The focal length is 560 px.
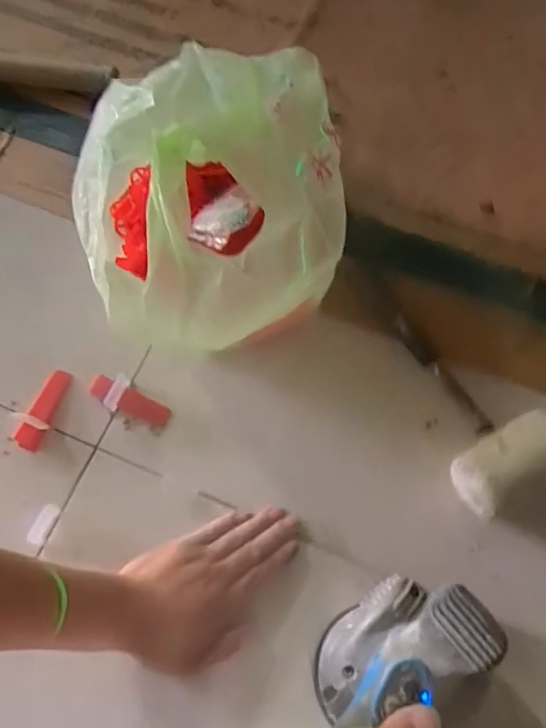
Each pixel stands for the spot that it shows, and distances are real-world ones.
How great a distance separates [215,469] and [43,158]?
0.423 metres

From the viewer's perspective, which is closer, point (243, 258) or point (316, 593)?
point (243, 258)

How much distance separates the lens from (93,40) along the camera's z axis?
73.4cm

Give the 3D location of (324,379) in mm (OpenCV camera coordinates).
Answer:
(54, 16, 596)

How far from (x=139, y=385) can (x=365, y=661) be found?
1.083 ft

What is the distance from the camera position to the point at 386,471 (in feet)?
1.862

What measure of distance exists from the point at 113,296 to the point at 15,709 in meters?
0.380

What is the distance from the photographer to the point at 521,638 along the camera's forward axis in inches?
20.52

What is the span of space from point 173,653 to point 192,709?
0.292 feet

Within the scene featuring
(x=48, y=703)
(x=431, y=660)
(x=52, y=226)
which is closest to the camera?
(x=431, y=660)

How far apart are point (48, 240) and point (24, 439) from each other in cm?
21.8

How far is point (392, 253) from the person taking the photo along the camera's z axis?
61.7 centimetres

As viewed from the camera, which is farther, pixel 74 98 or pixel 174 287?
pixel 74 98

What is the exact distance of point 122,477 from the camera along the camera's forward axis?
0.551 metres

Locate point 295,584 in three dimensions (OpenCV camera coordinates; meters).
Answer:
(0.020, 0.202, 0.515)

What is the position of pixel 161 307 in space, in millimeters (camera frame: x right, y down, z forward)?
(-97, -49, 490)

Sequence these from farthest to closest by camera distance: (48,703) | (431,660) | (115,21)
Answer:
(115,21)
(48,703)
(431,660)

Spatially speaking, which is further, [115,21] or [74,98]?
[115,21]

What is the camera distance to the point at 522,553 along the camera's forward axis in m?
0.535

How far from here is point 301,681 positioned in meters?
0.509

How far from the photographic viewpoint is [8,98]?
67.7 cm

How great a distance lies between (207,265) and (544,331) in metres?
0.403

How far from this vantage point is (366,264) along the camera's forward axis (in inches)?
24.20
